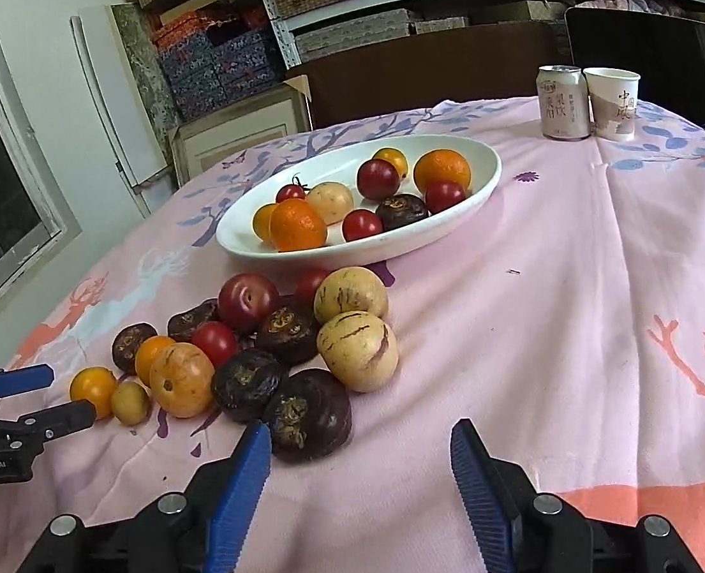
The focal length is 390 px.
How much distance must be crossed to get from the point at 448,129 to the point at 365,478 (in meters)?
0.489

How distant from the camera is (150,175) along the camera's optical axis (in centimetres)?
145.4

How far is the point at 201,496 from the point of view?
0.075m

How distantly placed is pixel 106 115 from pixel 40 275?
0.663 meters

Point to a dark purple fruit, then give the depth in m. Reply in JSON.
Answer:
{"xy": [309, 414], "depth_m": 0.166}

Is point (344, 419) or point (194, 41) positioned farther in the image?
point (194, 41)

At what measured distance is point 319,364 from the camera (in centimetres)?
21.7

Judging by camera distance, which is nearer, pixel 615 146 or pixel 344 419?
pixel 344 419

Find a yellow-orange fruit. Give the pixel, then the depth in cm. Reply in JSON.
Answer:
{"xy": [94, 390], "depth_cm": 22.0}

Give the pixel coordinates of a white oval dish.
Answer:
(245,242)

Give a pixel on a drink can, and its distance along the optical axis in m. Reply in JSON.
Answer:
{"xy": [564, 101], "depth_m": 0.377}

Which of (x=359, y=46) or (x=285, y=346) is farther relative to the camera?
(x=359, y=46)

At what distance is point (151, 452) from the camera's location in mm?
195

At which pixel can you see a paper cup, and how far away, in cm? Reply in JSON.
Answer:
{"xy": [614, 103], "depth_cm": 34.6}

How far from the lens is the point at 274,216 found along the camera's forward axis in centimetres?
28.4

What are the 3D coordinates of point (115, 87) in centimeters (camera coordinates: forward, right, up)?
(122.1, -94.5, 82.5)

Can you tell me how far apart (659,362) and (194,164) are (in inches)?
63.93

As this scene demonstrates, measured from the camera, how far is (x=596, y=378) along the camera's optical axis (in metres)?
0.150

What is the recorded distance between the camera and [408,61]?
109.8 centimetres

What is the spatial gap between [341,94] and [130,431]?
1.253 meters

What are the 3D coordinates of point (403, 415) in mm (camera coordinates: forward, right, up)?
(172, 23, -59)

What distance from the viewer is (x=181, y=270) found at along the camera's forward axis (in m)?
0.384
